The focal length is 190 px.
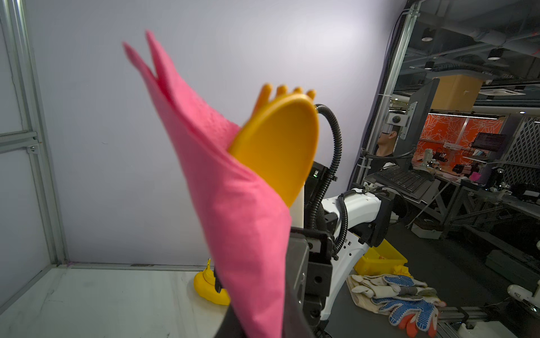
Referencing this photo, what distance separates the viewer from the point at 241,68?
0.561m

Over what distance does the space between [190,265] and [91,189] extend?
0.403 meters

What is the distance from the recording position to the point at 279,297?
61mm

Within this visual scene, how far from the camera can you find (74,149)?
0.560 metres

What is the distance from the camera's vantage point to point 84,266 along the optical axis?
615mm

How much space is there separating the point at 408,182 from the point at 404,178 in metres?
0.020

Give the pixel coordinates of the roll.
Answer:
[239,210]

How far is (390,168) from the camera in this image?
0.755 meters

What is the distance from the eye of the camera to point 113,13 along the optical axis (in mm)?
478

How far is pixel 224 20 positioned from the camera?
519mm

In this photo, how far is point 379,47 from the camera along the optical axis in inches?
23.63

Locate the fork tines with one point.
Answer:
(280,91)

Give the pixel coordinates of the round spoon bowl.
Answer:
[278,152]

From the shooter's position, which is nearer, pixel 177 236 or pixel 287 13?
pixel 287 13

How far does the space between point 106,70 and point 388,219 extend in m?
0.785

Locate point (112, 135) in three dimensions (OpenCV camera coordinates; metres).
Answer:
(-0.453, -0.087, 0.564)

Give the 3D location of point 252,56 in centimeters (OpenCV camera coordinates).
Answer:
(-3.7, -30.0, 55.5)

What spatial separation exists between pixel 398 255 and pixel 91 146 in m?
1.172

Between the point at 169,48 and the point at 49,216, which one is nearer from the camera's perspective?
the point at 169,48

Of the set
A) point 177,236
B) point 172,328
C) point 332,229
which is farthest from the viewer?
point 177,236
